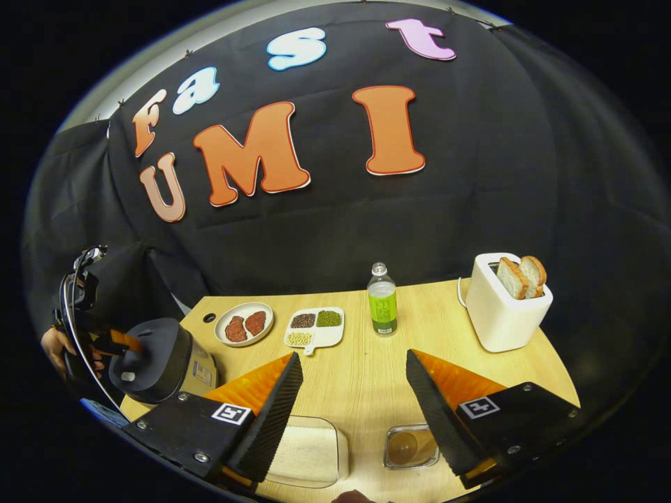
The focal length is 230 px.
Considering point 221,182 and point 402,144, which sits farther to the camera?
point 221,182

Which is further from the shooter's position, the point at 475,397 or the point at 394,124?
the point at 394,124

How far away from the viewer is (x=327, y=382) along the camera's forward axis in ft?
1.327

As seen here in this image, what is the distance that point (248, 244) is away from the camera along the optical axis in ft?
2.411

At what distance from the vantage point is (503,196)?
1.740ft

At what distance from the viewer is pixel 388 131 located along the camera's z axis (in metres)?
0.515

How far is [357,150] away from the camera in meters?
0.553

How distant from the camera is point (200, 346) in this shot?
0.410 m

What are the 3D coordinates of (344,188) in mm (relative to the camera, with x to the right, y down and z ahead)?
(25, -202, 610)

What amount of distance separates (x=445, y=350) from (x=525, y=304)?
217mm

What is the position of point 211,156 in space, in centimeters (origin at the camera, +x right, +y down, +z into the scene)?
(-39.9, -34.2, 57.7)

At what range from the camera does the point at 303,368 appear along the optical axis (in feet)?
1.498

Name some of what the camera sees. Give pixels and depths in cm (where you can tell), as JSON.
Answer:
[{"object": "tabletop", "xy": [360, 377], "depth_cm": 40.3}, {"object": "green-labelled bottle", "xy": [382, 300], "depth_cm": 45.2}, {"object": "smaller clear container", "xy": [411, 447]}, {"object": "cooker", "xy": [154, 360]}, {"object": "white toaster", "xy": [505, 307], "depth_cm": 29.9}]

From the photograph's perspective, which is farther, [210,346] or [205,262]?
[205,262]

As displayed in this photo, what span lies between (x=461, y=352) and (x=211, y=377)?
55.6 cm

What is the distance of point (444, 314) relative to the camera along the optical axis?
1.711 ft

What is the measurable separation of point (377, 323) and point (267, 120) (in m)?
0.688

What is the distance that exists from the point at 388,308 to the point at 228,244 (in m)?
0.602
